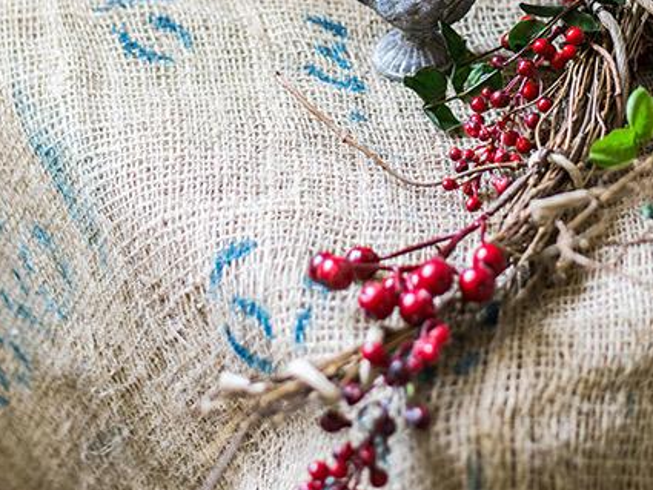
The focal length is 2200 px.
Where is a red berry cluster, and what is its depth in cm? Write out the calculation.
Position in the image: (510, 114)
Opposite edges: (464, 206), (563, 25)
Apparent span = sqrt((563 - 464)^2 + (206 - 25)^2) = 206 px
Actual span: about 8.0 cm
Depth = focal length * actual span / apparent span = 2200 * 8.0 / 206 = 85.4 cm
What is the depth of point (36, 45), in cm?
92.4
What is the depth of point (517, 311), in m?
0.790
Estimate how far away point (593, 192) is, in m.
0.797
